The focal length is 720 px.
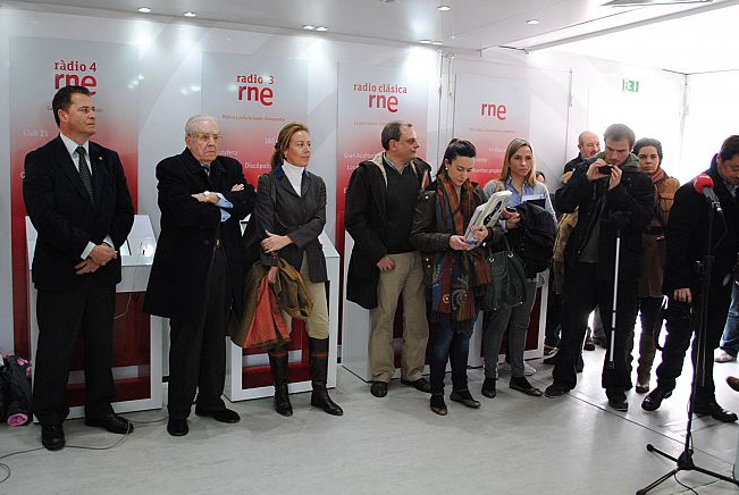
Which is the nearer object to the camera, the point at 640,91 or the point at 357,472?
the point at 357,472

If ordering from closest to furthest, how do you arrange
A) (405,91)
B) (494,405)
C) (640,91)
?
(494,405)
(405,91)
(640,91)

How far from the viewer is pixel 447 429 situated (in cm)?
430

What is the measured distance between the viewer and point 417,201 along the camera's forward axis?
15.3ft

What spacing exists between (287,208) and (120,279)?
3.43 feet

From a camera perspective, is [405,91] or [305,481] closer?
[305,481]

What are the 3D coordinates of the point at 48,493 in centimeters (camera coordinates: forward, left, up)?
(328, 149, -114)

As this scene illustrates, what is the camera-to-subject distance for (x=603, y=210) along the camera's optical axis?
4611mm

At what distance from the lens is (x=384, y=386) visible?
16.0 ft

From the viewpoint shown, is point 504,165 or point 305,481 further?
point 504,165

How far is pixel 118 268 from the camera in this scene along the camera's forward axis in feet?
13.0

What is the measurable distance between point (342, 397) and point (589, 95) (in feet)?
13.9

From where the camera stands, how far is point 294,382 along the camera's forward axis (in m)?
4.86

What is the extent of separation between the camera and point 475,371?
18.1 ft

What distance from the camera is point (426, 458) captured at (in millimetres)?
3875

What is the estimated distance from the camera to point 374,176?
4700 millimetres

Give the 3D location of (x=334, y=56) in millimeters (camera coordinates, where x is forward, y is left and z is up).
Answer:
(5714, 283, 1534)

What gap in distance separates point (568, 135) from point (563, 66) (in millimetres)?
671

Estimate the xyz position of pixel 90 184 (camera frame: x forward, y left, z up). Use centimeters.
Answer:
(381, 151, 34)

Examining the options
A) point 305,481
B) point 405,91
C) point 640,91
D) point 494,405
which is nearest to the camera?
point 305,481

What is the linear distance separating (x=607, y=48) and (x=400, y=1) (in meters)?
2.92

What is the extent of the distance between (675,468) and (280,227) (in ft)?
8.33

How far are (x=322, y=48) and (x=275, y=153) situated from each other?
1.61m
